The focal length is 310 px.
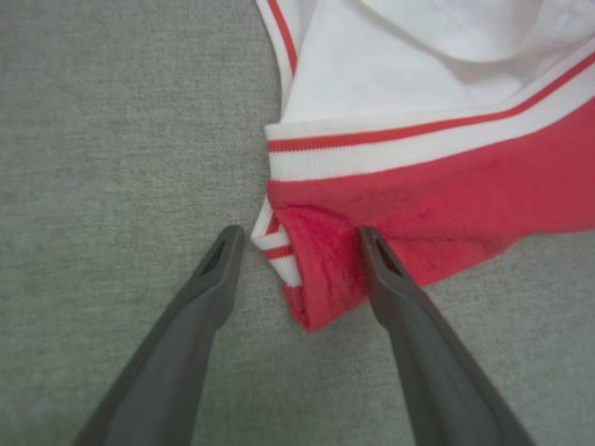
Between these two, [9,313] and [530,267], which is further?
[530,267]

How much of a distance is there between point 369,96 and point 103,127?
9.1cm

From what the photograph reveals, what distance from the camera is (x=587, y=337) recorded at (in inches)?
4.36

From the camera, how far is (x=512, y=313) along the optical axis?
10.8 centimetres

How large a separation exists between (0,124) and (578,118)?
0.209 m

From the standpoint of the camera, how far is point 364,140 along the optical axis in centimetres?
9.2

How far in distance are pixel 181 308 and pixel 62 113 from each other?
83mm

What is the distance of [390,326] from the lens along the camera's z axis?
0.247 ft

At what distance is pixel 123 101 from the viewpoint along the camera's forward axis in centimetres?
10.6

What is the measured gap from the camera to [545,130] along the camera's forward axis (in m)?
0.106

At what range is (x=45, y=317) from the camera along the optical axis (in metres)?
0.090

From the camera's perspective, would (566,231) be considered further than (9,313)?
Yes

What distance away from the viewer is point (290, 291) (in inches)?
3.78

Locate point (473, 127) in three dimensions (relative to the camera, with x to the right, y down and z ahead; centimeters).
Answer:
(6.1, -3.3, 10.0)

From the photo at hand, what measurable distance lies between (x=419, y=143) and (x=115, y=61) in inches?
4.39

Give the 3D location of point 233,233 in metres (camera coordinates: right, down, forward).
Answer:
(-0.020, 0.003, 0.095)

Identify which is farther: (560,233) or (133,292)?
(560,233)

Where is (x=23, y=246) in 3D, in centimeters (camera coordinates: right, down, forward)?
(-8.3, 0.7, 9.3)

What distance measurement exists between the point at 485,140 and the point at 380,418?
0.325 feet

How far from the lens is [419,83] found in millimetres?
106

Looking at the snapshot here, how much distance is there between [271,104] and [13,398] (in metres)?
0.121
